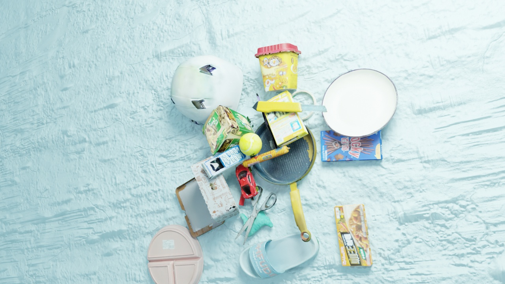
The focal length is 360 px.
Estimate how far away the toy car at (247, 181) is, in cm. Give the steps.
Edges: (241, 164), (251, 197)
Real size parallel to the image plane ≈ 10.4 cm
Size in pixels = sqrt((251 - 241)^2 + (197 - 164)^2) = 34 px
Depth = focal length * real size / size in pixels = 360 * 10.4 / 34 = 110.1 cm
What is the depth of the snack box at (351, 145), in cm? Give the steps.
Edges: (320, 146), (381, 143)
Real size parallel to the image plane ≈ 16.1 cm
Size in pixels = sqrt((381 - 320)^2 + (146 - 143)^2) = 61 px
Depth = focal length * real size / size in pixels = 360 * 16.1 / 61 = 95.0 cm
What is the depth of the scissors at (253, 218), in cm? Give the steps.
Edges: (260, 186), (235, 239)
Real size parallel to the image plane ≈ 17.0 cm
Size in pixels = sqrt((260 - 235)^2 + (239 - 186)^2) = 59 px
Depth = focal length * real size / size in pixels = 360 * 17.0 / 59 = 103.7 cm
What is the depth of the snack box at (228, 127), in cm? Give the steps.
Edges: (207, 141), (249, 119)
Real size parallel to the image plane ≈ 14.1 cm
Size in pixels = sqrt((249 - 207)^2 + (141 - 119)^2) = 47 px
Depth = focal length * real size / size in pixels = 360 * 14.1 / 47 = 108.0 cm
